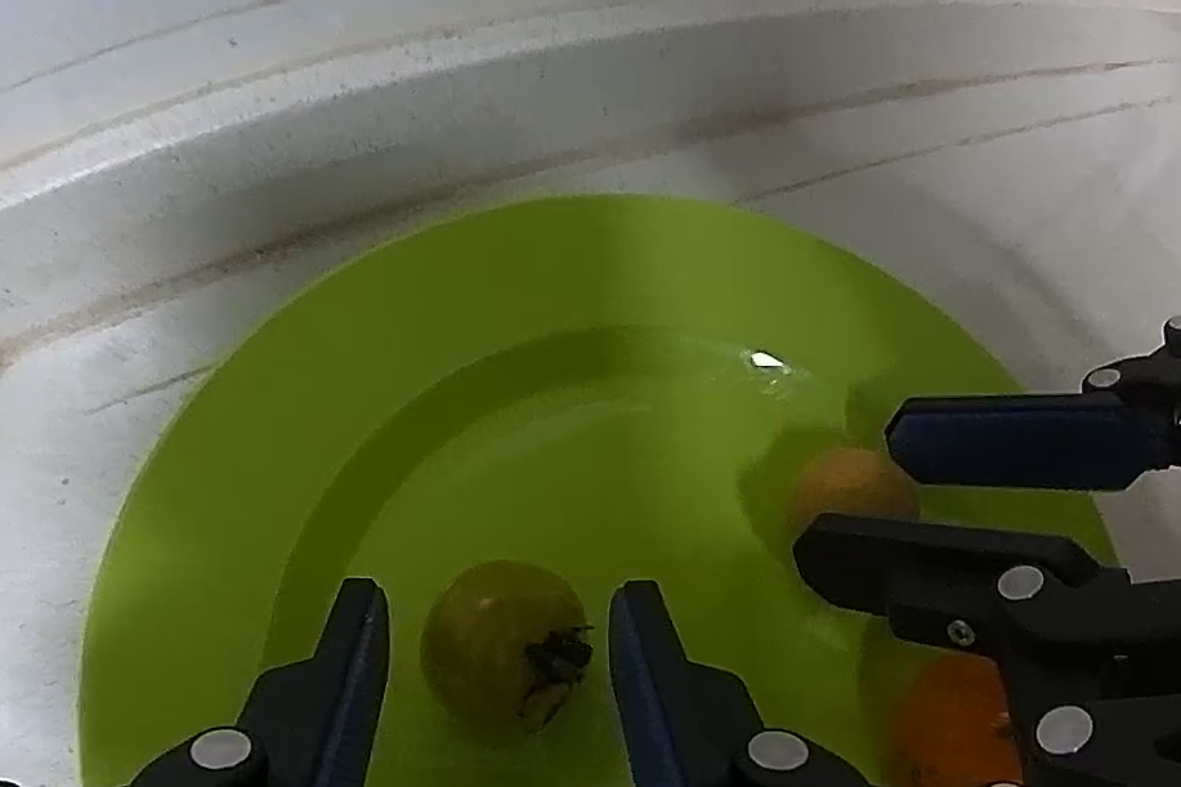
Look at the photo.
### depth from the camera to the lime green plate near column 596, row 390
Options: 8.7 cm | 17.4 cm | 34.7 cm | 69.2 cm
17.4 cm

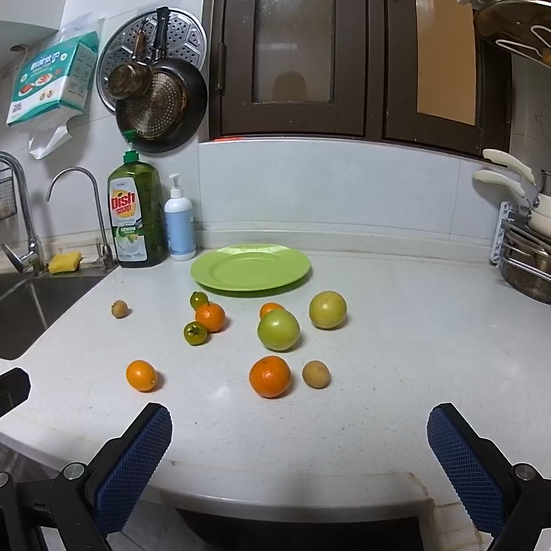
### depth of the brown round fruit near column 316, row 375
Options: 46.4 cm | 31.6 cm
31.6 cm

